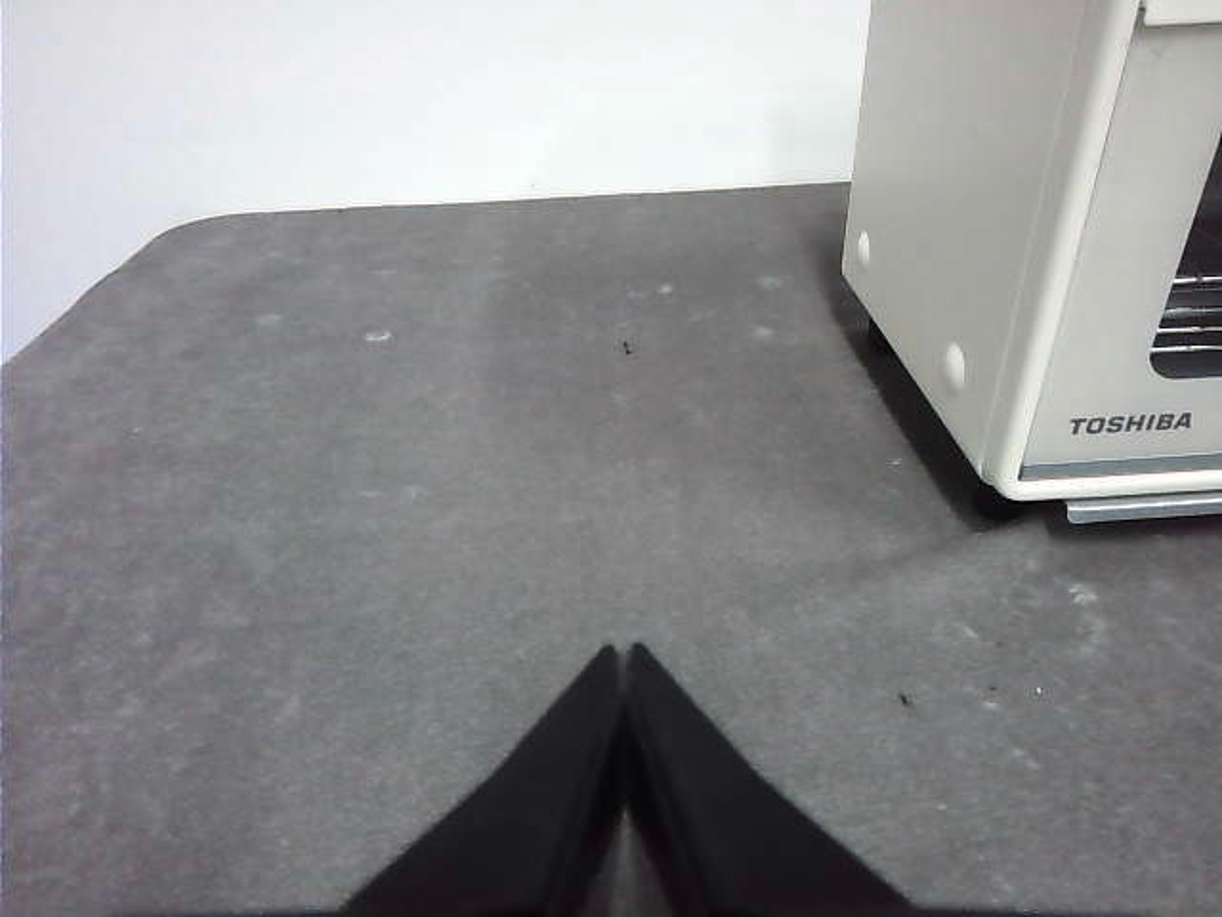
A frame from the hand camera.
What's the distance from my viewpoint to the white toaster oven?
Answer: 10.2 inches.
